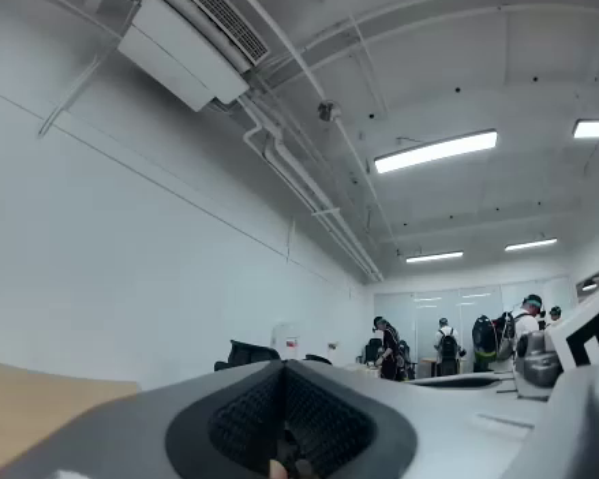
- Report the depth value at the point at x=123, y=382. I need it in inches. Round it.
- Depth: 33 inches.
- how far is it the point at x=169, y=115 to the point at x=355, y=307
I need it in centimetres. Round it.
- roughly 492 centimetres
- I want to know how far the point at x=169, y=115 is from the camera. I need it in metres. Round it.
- About 1.50 metres from the camera.
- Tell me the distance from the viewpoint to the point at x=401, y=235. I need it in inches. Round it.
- About 183 inches.
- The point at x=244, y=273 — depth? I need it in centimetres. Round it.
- The point at x=244, y=273 sits about 196 centimetres away.
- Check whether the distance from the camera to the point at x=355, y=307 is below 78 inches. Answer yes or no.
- no
